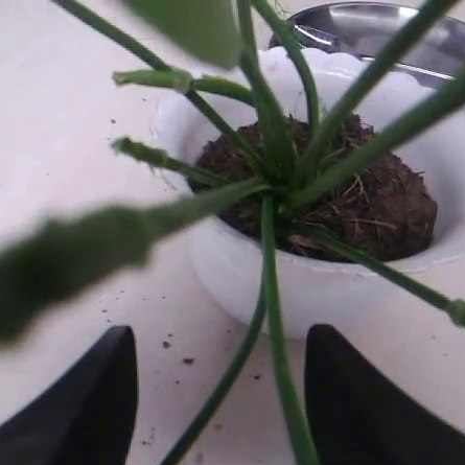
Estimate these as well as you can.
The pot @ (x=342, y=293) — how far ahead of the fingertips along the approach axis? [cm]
4.9 centimetres
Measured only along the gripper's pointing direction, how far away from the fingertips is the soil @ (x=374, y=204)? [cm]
8.6 centimetres
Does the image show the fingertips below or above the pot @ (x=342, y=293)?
below
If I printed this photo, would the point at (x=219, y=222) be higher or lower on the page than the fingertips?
higher
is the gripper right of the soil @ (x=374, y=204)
nope
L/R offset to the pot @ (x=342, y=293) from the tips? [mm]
40 millimetres right
